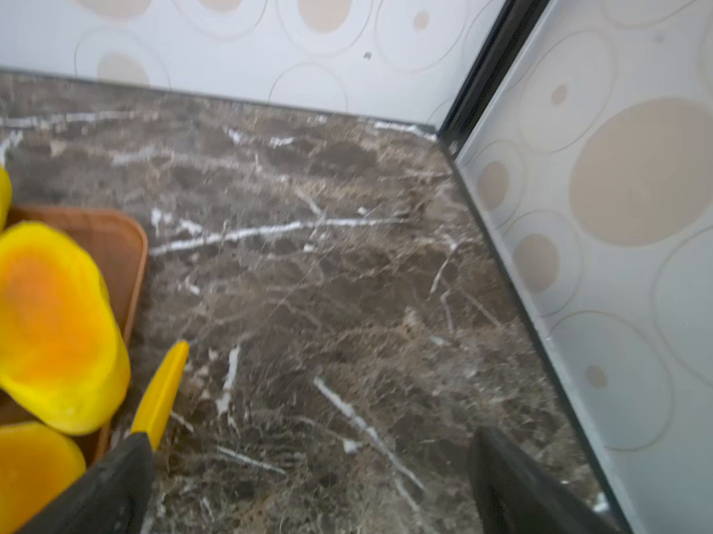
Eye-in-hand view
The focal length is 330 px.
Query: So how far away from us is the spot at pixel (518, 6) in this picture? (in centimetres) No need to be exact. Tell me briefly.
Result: Close to 37 centimetres.
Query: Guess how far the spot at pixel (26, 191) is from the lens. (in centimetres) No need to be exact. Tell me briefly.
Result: Maybe 22 centimetres.
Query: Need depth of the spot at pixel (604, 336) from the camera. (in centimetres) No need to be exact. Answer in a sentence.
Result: The camera is 31 centimetres from the spot at pixel (604, 336).
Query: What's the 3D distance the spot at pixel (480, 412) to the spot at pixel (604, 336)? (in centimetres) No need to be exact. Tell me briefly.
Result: Roughly 15 centimetres in a straight line.
